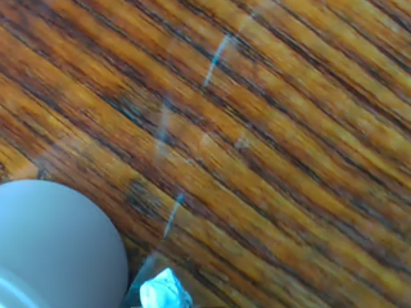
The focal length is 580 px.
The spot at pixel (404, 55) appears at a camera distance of 34.7cm.
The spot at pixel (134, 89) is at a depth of 37.1cm.
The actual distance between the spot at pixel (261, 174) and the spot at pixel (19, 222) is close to 15.3cm.
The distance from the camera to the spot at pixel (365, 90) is 35.5cm.
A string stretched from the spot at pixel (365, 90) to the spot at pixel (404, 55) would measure 2.9cm.
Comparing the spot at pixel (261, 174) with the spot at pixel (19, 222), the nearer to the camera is the spot at pixel (19, 222).
